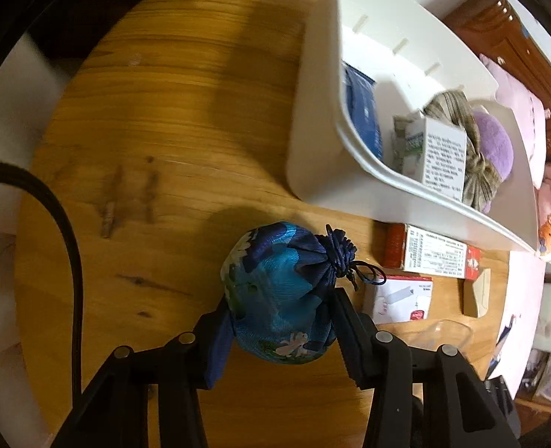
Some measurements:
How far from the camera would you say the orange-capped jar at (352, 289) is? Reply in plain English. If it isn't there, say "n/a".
n/a
